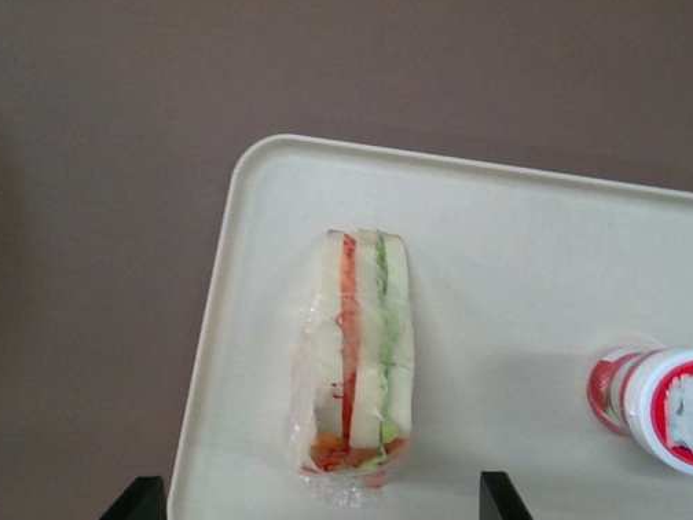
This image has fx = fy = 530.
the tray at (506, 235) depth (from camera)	12.5 inches
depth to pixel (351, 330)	9.9 inches
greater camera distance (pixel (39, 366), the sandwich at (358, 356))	Pixel (39, 366)
